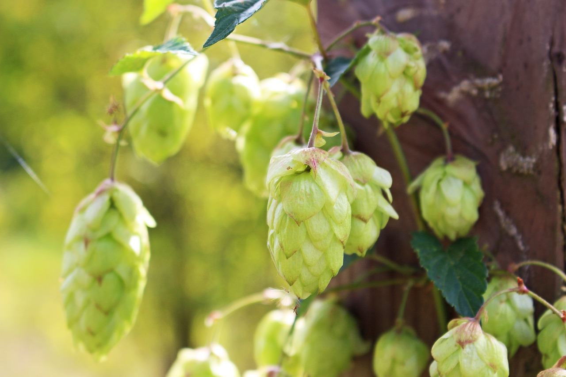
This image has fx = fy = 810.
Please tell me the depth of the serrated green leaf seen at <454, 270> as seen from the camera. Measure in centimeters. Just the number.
20.9
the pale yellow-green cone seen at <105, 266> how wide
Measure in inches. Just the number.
0.9
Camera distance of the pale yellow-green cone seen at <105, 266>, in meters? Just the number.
0.215
